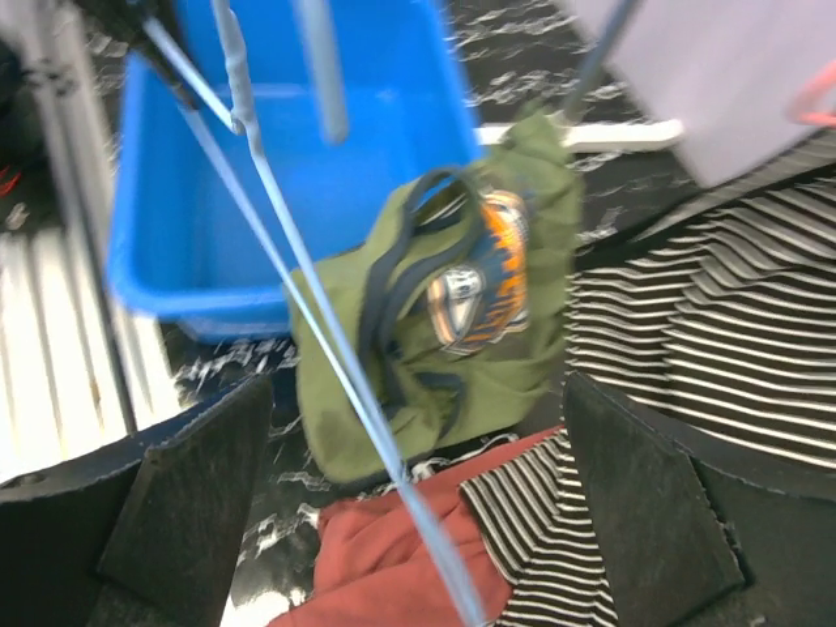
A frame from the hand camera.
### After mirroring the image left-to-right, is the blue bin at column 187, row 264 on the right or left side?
right

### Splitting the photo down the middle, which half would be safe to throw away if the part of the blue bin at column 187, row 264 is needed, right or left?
right

